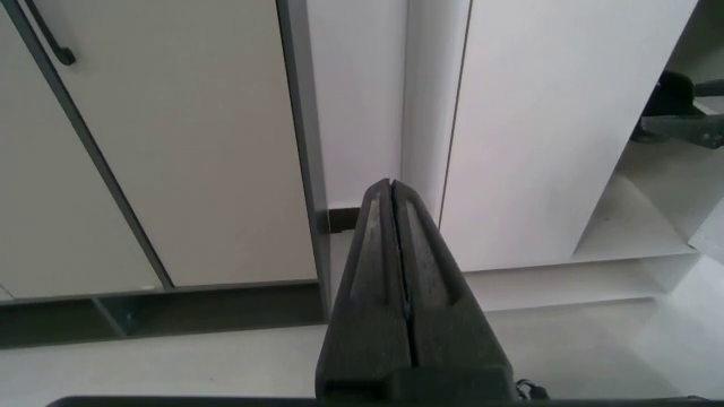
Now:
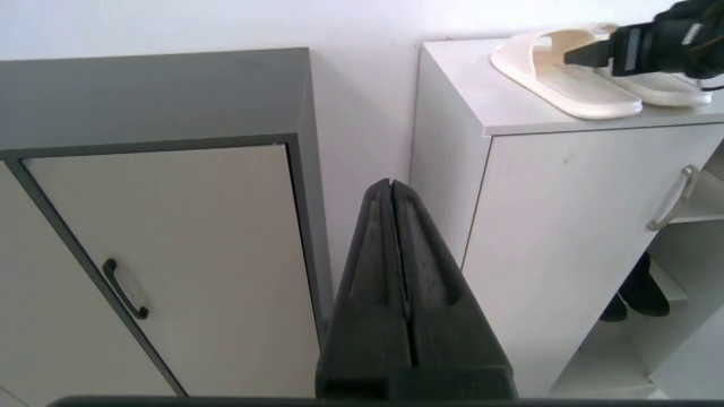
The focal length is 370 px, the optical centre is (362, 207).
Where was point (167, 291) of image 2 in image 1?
[96, 15]
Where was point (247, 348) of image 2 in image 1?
[208, 146]
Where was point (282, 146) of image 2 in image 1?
out of view
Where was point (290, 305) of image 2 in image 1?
[259, 59]
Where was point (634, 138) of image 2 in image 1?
out of view
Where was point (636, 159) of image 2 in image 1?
out of view
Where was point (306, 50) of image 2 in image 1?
out of view
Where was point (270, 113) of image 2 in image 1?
out of view
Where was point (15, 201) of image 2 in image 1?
out of view
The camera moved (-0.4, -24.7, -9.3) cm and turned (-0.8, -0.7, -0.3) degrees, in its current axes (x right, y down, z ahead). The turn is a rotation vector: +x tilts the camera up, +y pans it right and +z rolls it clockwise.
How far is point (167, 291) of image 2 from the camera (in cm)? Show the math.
Match in image 1: (96, 15)
Lens distortion: small
Without the rotation = (96, 15) rotated by (0.8, 0.7, 0.3) degrees = (102, 9)
Disparity in y = 9 − 291 = -282 px
Pixels from centre = 9 − 207 = -198 px
Depth = (focal length × move down − pixels from centre × move ahead) / disparity = (370 × (-24.7) − (-198) × (-9.3)) / (-282) = (-9139 − 1841.4) / (-282) = -10980.4 / (-282) = 38.9 cm
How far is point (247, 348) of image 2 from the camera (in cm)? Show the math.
Match in image 1: (208, 146)
Lens distortion: small
Without the rotation = (208, 146) rotated by (0.8, 0.7, 0.3) degrees = (213, 140)
Disparity in y = 140 − 348 = -208 px
Pixels from centre = 140 − 207 = -67 px
Depth = (focal length × move down − pixels from centre × move ahead) / disparity = (370 × (-24.7) − (-67) × (-9.3)) / (-208) = (-9139 − 623.1) / (-208) = -9762.1 / (-208) = 46.9 cm
